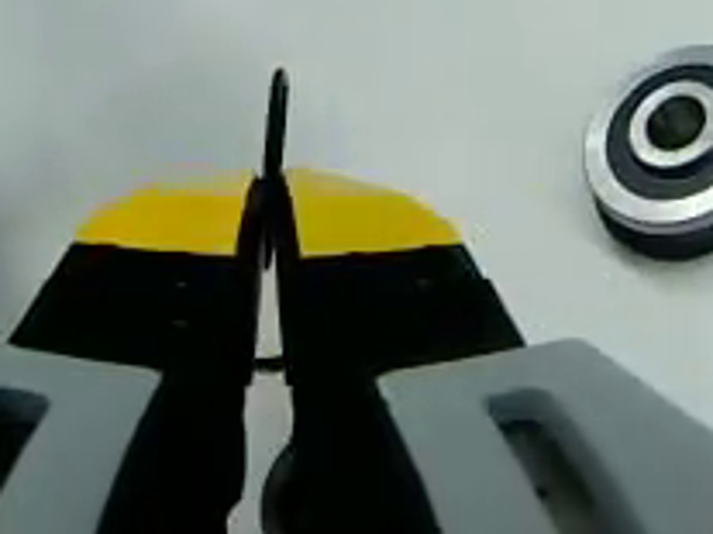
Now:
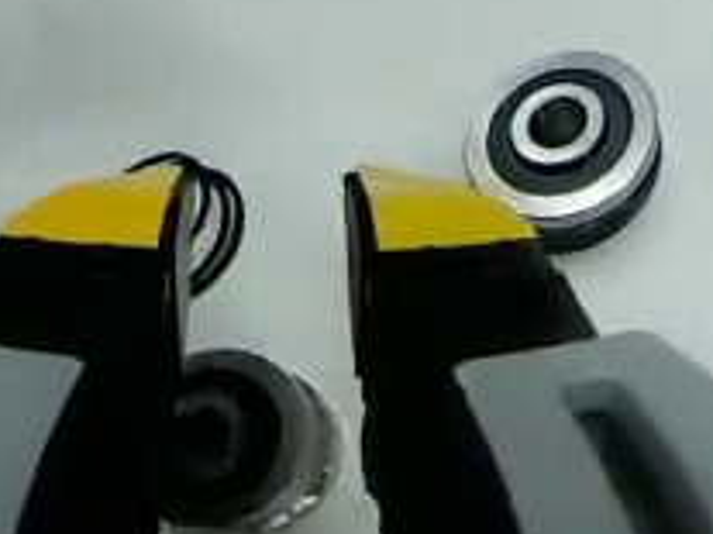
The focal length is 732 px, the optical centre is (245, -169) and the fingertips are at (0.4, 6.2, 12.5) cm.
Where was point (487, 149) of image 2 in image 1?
[607, 159]
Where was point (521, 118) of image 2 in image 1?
[639, 123]
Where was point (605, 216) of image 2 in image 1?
out of view
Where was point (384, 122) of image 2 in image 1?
[485, 153]
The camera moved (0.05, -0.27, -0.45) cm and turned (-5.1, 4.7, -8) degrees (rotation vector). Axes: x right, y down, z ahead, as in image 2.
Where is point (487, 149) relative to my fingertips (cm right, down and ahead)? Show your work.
Same point in image 1: (607, 159)
Lens distortion: too large to triangulate
Estimated depth ≈ 13.7 cm
Right of the camera ≈ 5.0 cm
Down from the camera ≈ 6.6 cm
Offset = (right, down, depth) - fingertips = (5.0, 6.6, 13.7) - (0.4, 6.2, 12.5) = (4.6, 0.4, 1.2) cm
Between the fingers? maybe
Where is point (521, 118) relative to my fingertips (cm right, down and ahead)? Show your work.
Same point in image 1: (639, 123)
Lens distortion: too large to triangulate
Estimated depth ≈ 13.6 cm
Right of the camera ≈ 5.7 cm
Down from the camera ≈ 5.9 cm
Offset = (right, down, depth) - fingertips = (5.7, 5.9, 13.6) - (0.4, 6.2, 12.5) = (5.3, -0.3, 1.1) cm
Between the fingers? no
